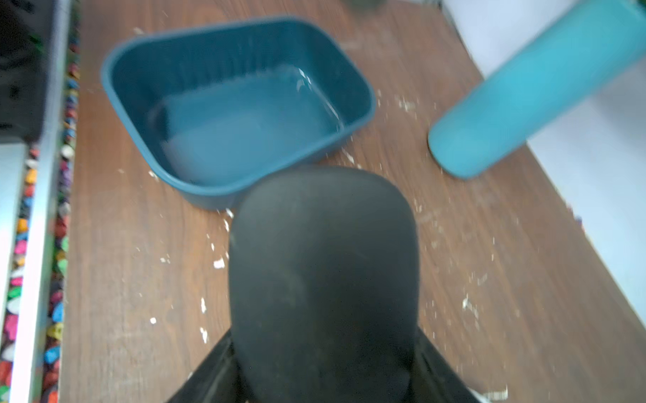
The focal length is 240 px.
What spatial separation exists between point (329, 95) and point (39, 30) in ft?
1.026

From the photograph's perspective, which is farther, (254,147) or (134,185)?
(254,147)

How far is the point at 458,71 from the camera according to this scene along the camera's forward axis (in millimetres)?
523

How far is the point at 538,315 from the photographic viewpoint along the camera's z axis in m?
0.325

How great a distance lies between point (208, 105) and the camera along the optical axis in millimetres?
274

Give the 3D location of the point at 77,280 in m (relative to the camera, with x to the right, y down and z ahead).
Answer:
(-0.193, 0.058, 0.183)

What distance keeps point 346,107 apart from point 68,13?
337mm

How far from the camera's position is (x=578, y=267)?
0.395 metres

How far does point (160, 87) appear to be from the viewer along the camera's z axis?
0.816 feet

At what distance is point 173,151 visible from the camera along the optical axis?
242 millimetres

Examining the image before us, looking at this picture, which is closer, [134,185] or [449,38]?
[134,185]

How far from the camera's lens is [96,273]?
0.189 meters

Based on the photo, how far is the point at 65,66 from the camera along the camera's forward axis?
0.243 meters

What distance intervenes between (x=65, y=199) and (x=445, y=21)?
2.588 ft

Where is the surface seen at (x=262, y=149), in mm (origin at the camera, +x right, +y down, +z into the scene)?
(-70, -57, 276)

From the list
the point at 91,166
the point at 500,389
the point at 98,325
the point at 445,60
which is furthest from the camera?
the point at 445,60

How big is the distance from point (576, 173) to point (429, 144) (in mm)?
300
